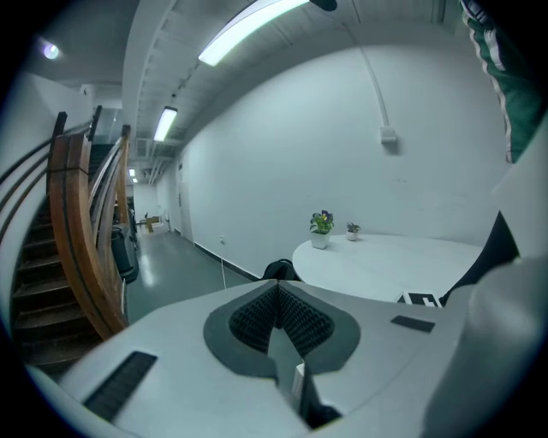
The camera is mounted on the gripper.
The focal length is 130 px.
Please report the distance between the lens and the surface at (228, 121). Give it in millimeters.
Looks like 1350 millimeters.
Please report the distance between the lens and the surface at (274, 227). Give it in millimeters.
Looks like 1134 millimeters.
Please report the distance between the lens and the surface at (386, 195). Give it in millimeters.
Looks like 615 millimeters.
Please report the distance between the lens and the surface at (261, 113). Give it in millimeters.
Looks like 1047 millimeters.
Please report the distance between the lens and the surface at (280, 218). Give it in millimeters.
Looks like 1084 millimeters.
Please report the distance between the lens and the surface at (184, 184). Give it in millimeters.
Looks like 2457 millimeters.
